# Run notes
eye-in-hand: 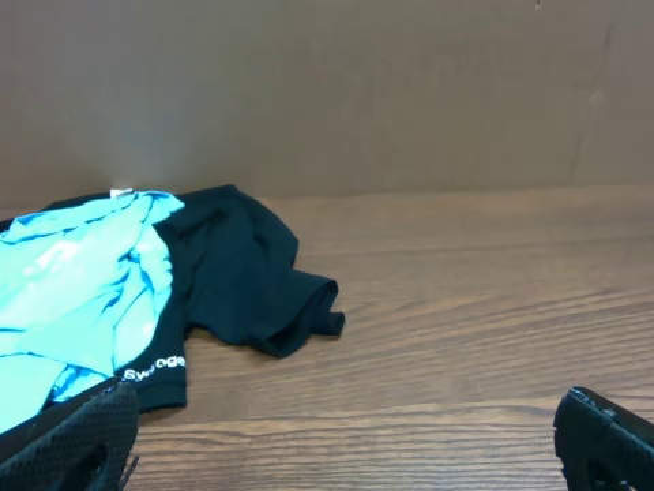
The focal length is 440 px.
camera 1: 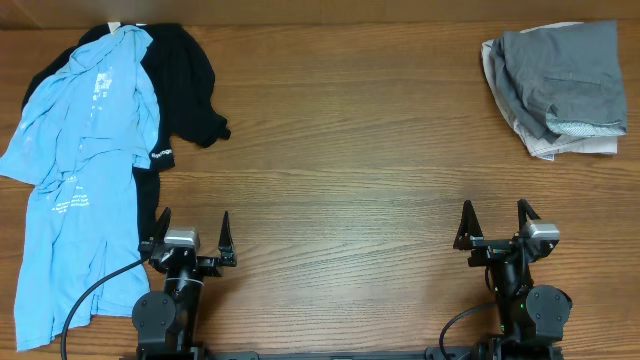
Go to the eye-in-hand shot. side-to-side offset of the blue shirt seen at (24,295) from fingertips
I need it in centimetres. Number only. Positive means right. -27.5
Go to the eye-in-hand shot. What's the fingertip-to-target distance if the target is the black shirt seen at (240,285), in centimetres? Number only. 31.5
